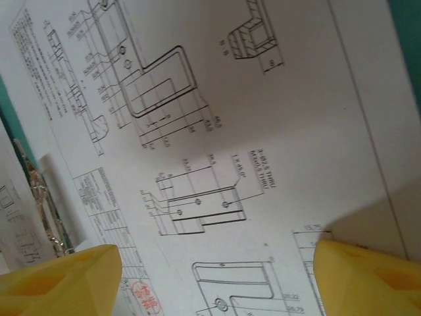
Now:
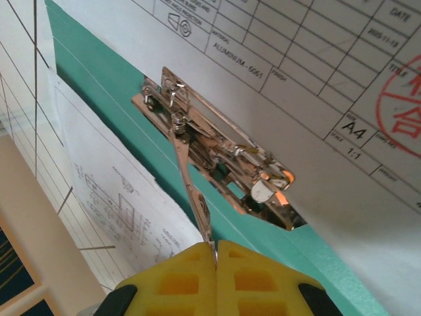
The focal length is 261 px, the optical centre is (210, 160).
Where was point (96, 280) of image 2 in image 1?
out of view
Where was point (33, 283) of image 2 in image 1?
out of view
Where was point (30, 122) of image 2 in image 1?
out of view
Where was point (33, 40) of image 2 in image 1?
out of view
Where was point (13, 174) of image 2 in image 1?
out of view
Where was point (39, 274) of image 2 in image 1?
out of view
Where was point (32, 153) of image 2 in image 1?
out of view
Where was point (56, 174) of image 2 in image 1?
out of view
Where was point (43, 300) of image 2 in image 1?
out of view
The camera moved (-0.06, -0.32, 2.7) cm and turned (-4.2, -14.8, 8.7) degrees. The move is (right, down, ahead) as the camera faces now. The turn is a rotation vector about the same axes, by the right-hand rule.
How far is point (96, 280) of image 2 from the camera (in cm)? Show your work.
Match in image 1: out of view, so can't triangulate
Estimated depth ≈ 67.7 cm
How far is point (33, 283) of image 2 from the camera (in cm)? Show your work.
Match in image 1: out of view, so can't triangulate
Estimated depth ≈ 61.7 cm
